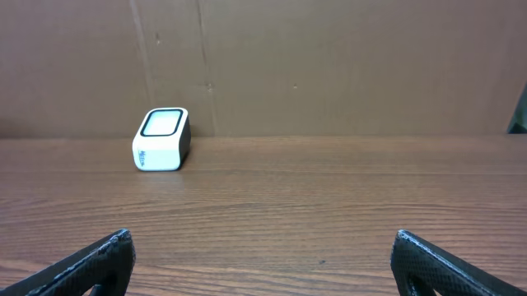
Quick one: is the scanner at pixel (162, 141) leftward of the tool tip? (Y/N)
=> Y
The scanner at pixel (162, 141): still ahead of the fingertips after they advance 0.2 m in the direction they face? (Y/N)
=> Y
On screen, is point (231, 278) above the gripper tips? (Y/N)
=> N
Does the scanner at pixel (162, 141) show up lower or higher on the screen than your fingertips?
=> higher
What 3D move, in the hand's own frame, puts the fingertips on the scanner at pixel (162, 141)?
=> left: 0.186 m, down: 0.125 m, forward: 0.384 m
